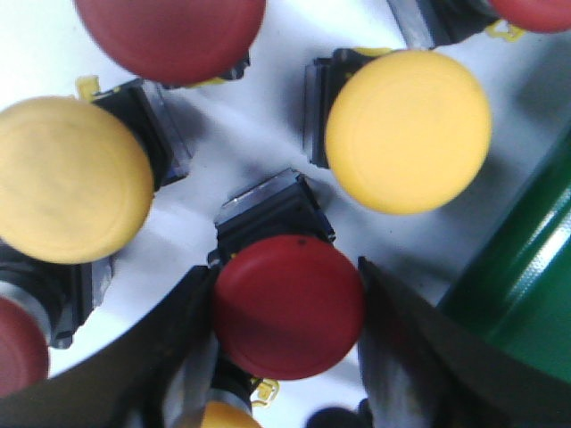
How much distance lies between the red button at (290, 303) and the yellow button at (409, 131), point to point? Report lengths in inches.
Roughly 2.0 inches
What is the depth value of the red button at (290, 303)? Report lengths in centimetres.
Roughly 10.9 centimetres
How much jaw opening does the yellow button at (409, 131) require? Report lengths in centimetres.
Roughly 3.8 centimetres
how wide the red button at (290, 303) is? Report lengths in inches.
Roughly 1.5 inches
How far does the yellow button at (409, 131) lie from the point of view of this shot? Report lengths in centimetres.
Roughly 9.9 centimetres
